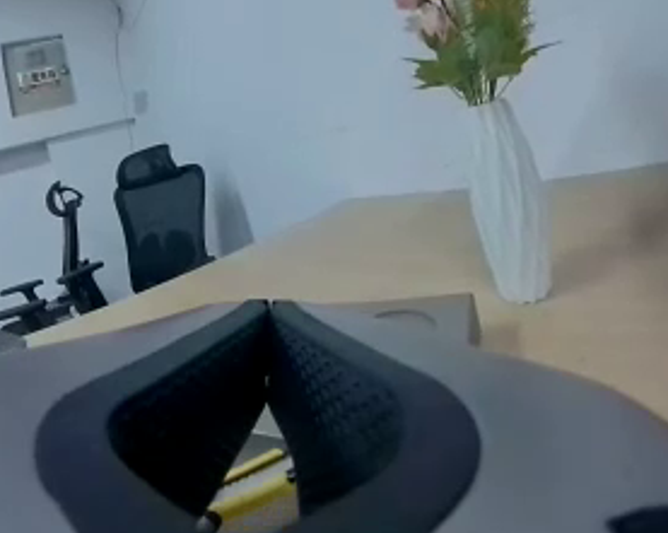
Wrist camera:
1. depth from camera for the surface at 324,295
A: 57.0 cm
B: 27.2 cm
A
2. depth from camera for the surface at 203,186
A: 612.0 cm
B: 154.8 cm
C: 307.8 cm
B
3. depth from camera for the surface at 97,389
A: 6.5 cm
B: 12.3 cm
A
